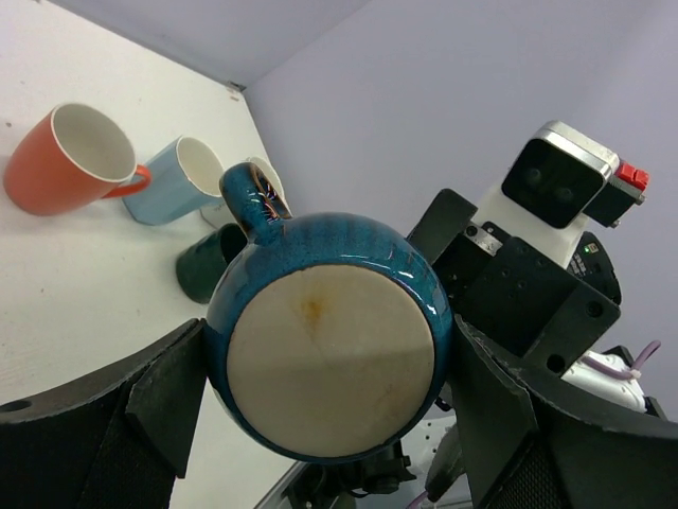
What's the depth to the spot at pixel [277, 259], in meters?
0.122 m
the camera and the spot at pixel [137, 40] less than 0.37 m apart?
No
